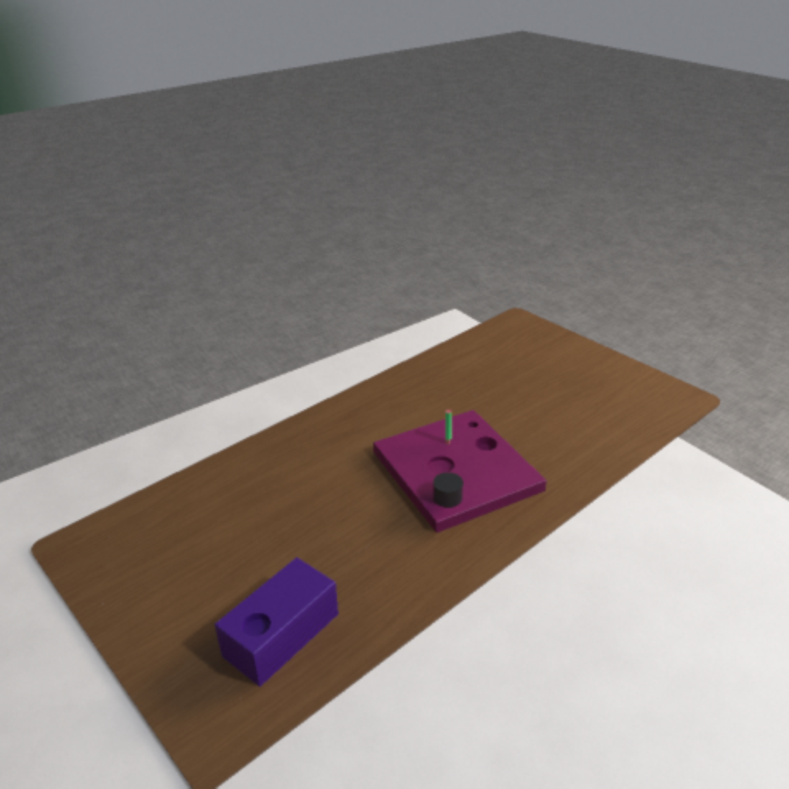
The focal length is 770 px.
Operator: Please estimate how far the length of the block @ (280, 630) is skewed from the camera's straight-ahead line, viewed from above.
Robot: 40 deg
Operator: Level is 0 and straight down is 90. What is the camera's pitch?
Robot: 34 deg
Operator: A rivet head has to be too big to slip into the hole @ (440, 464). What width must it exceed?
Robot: 2 centimetres
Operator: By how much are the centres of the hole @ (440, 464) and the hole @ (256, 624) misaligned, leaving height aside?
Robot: 18 centimetres
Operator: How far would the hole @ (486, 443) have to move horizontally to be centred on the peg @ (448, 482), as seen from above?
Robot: 7 centimetres
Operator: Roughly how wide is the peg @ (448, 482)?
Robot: 2 centimetres
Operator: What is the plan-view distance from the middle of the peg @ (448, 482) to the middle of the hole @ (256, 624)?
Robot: 16 centimetres
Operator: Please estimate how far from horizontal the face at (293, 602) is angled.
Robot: 0 deg
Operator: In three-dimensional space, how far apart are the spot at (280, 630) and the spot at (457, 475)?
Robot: 16 centimetres
